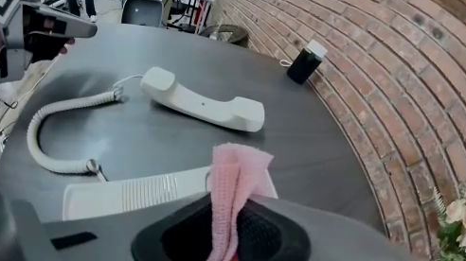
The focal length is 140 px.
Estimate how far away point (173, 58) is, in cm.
31.8
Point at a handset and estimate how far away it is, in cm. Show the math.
Pixel: (201, 101)
Opposite edges: (141, 80), (263, 122)
Apparent size = sqrt((263 - 141)^2 + (122 - 80)^2) = 129 px
True size: about 19.4 cm
Depth = focal length * true size / apparent size = 140 * 19.4 / 129 = 21.1 cm
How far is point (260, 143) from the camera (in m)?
0.250
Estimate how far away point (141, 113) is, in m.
0.202
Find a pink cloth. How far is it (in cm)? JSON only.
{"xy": [229, 190], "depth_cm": 8.4}
